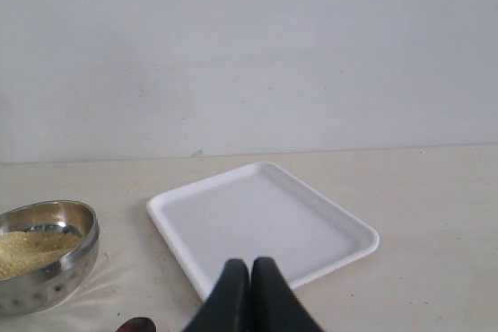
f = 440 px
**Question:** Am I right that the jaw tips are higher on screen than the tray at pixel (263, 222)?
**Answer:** No.

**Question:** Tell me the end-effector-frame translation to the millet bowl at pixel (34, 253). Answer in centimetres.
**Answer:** It's 21.5 cm to the left, 16.2 cm down and 29.3 cm forward.

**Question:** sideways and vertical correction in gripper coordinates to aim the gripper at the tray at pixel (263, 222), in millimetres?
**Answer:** Aligning the claw with the tray at pixel (263, 222) in gripper coordinates takes 18 mm to the right and 170 mm down.

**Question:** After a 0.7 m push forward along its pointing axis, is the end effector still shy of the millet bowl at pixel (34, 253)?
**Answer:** No

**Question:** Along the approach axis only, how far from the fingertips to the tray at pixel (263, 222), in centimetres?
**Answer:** About 37.2 cm, forward only.

